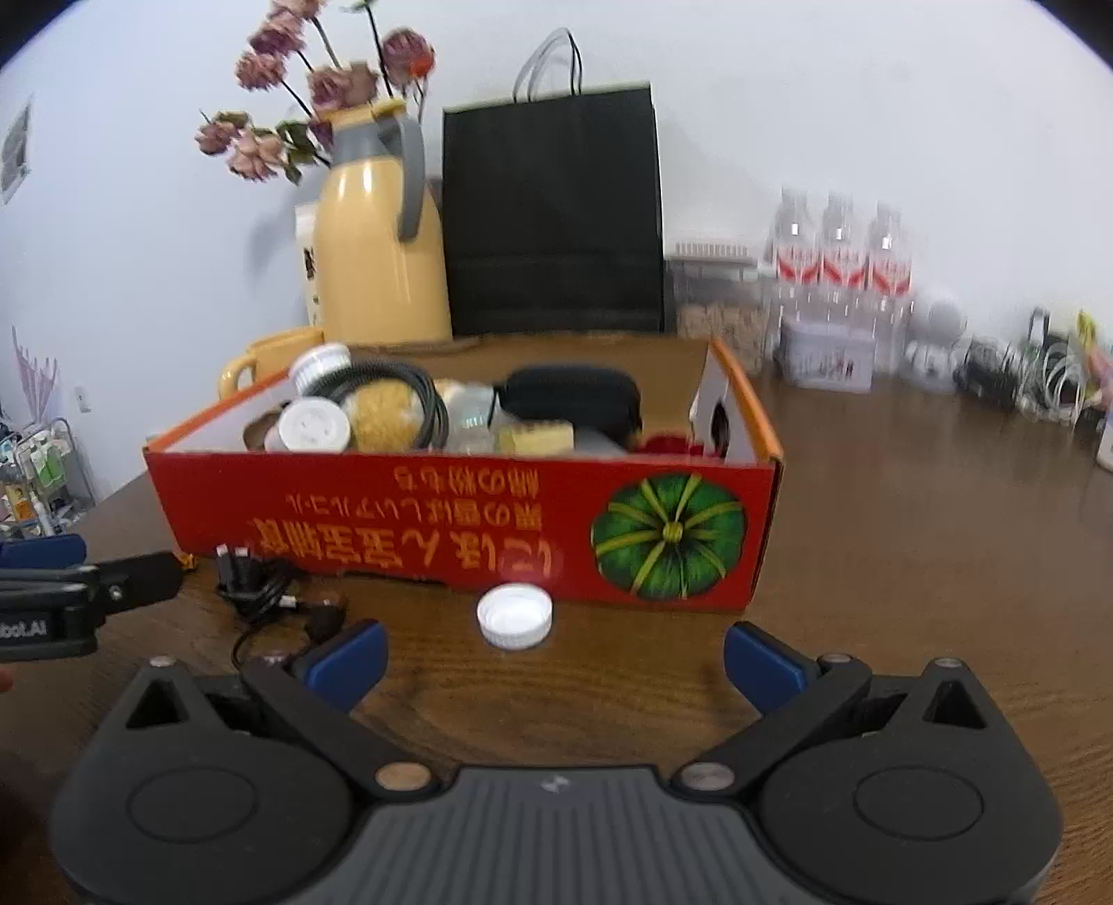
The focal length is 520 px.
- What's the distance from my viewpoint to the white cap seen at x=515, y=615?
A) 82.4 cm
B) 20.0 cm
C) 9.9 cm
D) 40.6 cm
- B) 20.0 cm
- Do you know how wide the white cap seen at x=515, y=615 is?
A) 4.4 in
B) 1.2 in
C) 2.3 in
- B) 1.2 in
